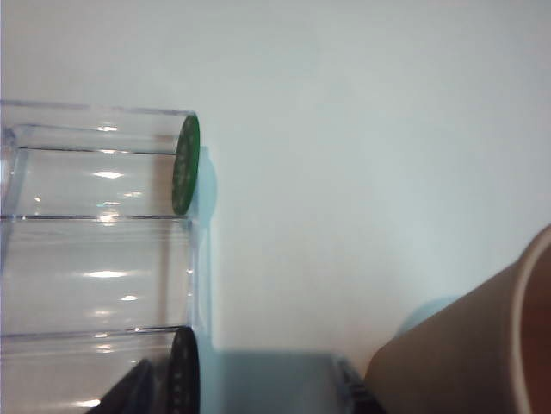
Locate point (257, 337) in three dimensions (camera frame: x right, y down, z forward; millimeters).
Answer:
(-9, 50, 149)

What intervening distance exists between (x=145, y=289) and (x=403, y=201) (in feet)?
0.412

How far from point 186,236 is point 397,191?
0.347ft

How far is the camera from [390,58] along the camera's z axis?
0.245 m

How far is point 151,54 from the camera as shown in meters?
0.204

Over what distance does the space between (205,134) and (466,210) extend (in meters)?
0.136

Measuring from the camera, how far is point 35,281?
14.0 cm

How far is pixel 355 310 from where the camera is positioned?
0.162m

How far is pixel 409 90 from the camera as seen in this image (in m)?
0.234

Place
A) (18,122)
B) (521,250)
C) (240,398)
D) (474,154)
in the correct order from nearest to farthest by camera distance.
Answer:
(240,398) < (18,122) < (521,250) < (474,154)

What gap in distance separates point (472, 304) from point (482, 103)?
0.196m

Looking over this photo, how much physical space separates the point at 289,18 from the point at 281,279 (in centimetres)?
16.7

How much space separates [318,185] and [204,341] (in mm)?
87

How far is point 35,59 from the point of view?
0.614ft

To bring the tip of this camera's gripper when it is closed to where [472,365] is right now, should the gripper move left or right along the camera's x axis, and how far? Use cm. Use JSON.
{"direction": "right", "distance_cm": 4.7}

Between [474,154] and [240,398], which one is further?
[474,154]

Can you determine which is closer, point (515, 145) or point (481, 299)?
point (481, 299)

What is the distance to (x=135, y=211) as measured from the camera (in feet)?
0.526

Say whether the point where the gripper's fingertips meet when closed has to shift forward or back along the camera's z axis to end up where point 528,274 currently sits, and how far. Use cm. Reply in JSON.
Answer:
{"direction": "back", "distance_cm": 2.3}

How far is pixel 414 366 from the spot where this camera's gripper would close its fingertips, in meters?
0.050

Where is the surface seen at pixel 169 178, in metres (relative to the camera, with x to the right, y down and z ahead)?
(-0.049, -0.012, 0.171)

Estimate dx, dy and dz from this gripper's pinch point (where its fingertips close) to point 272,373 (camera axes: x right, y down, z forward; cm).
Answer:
(0.6, 2.5, 4.9)

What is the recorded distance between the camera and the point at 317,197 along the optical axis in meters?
0.185

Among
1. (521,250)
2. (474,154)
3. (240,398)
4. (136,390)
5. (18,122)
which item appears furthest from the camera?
(474,154)

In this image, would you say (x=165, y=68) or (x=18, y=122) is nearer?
(x=18, y=122)

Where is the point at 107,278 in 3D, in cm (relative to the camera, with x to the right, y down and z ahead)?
(-6.4, 2.7, 14.6)

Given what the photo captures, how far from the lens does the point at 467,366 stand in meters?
0.080
